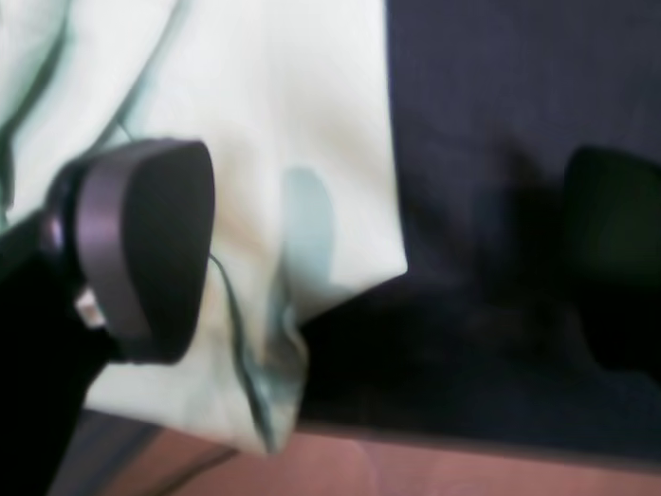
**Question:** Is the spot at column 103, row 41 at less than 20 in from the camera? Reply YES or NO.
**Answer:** YES

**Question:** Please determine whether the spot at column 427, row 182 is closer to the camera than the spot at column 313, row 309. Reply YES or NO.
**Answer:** YES

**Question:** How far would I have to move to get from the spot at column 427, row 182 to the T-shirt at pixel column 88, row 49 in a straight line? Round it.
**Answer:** About 5 in

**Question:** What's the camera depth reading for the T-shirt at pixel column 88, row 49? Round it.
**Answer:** About 7 in

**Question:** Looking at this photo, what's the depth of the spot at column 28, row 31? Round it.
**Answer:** About 6 in

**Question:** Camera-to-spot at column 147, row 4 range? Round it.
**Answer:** About 7 in

